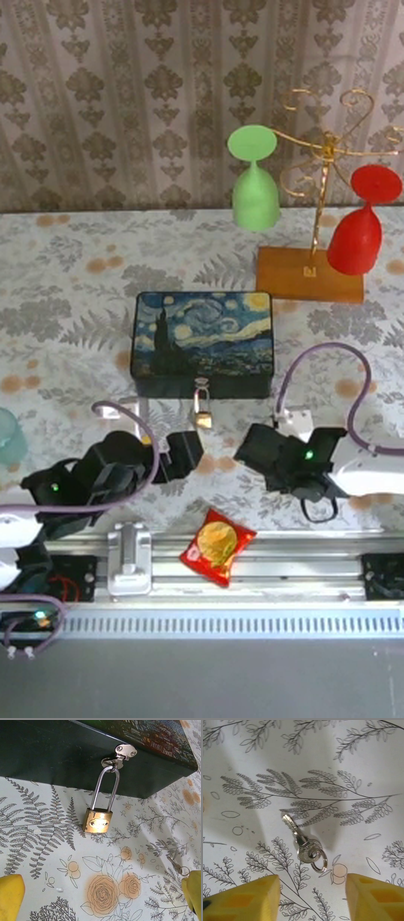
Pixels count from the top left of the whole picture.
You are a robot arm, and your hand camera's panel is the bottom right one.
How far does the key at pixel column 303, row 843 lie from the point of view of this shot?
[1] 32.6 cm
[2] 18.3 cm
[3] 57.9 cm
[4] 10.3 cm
4

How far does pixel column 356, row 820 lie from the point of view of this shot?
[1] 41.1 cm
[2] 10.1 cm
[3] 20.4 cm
2

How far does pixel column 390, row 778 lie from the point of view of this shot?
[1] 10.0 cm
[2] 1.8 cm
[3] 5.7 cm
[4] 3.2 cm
1

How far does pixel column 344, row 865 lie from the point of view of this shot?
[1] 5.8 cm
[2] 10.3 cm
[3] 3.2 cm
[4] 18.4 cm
2

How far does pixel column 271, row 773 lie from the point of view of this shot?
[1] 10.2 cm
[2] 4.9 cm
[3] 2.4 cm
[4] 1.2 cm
1

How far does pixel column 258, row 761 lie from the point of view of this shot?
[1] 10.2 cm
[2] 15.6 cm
1

